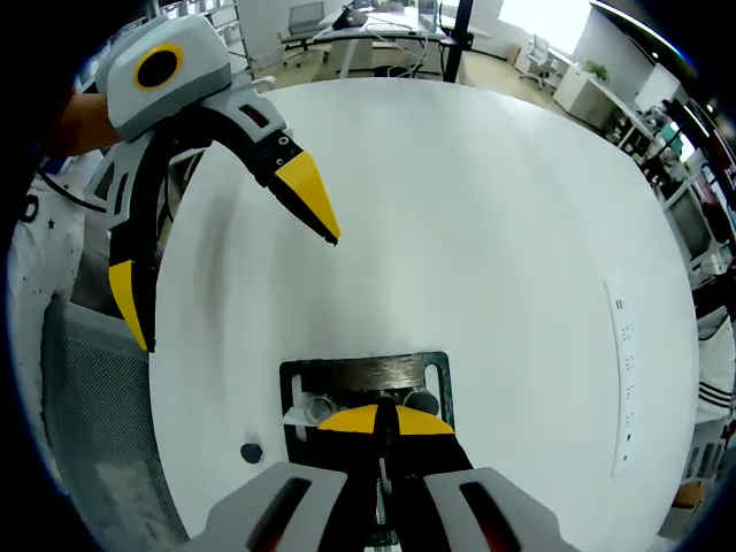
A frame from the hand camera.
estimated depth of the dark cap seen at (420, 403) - 121 mm
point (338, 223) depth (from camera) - 227 mm
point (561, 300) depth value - 208 mm
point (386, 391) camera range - 140 mm
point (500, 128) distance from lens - 299 mm
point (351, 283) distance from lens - 208 mm
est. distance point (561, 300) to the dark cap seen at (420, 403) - 200 mm
